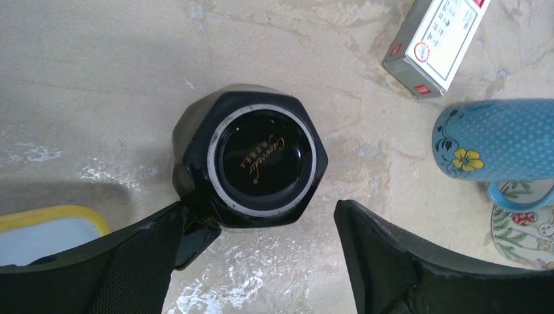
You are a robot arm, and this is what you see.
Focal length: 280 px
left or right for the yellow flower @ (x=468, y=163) right
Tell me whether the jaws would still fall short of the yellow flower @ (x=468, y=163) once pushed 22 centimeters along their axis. no
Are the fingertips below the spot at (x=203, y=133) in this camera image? yes
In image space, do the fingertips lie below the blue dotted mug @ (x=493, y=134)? yes
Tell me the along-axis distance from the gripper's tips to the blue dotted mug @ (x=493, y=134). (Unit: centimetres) about 9.4 centimeters
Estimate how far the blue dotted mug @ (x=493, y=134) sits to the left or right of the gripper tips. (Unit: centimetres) right: 18.9 centimeters
